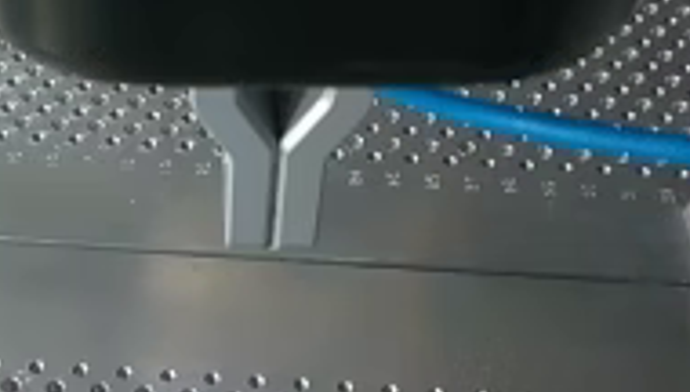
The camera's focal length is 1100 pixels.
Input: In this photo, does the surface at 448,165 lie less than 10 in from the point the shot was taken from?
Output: No.
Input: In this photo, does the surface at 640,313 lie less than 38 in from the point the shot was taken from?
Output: Yes.
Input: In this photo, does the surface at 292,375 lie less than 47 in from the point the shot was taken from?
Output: Yes.
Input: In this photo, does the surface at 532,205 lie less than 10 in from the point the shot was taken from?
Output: No.
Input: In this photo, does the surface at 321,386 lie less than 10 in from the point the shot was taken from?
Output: No.
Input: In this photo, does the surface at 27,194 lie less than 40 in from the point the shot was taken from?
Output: Yes.
